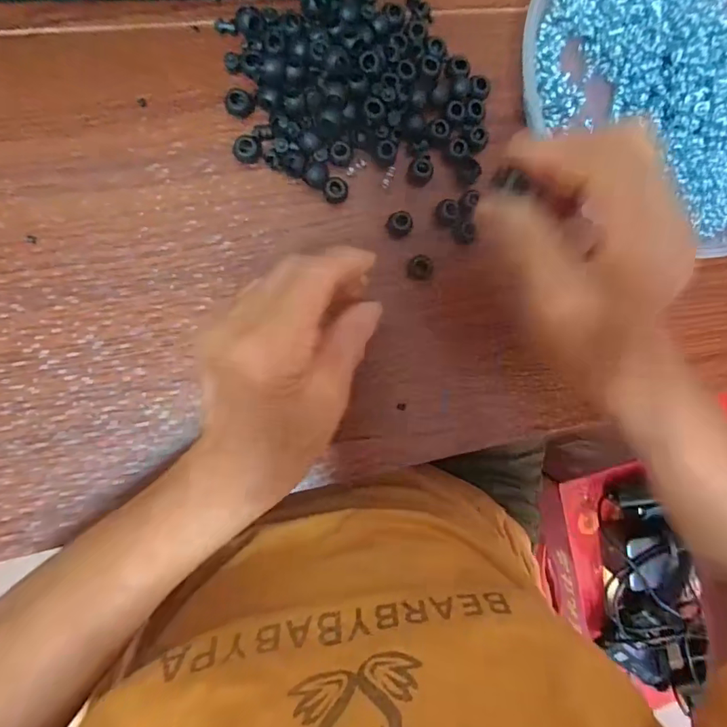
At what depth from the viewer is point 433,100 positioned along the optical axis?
0.889 feet

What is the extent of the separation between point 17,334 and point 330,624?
22.9 centimetres

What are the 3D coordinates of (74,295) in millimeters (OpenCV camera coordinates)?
(-159, -41, 274)

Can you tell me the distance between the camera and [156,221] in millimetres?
280

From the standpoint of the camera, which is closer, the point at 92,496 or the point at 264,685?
the point at 264,685

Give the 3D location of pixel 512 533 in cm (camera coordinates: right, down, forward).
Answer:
(12.9, 14.0, 39.3)

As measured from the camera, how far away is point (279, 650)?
0.231 meters

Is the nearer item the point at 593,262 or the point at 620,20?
the point at 593,262

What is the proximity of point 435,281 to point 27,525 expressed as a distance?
26.9 centimetres

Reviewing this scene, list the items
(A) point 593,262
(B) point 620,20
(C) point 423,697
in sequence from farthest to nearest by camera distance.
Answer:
(B) point 620,20 > (C) point 423,697 > (A) point 593,262

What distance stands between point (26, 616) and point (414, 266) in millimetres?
251

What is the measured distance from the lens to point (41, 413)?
282mm

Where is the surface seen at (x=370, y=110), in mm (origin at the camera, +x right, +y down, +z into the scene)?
(6, -152, 263)

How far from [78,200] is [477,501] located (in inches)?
13.60

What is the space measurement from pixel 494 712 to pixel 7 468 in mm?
272

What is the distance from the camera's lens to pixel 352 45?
25.6cm

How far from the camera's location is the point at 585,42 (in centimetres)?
27.9

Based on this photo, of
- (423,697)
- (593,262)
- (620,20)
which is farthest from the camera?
(620,20)

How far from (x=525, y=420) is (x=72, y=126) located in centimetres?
32.7

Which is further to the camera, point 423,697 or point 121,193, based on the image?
point 121,193

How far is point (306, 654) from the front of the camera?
228 millimetres

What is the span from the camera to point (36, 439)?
28.0 cm

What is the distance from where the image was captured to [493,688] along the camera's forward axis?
206 millimetres
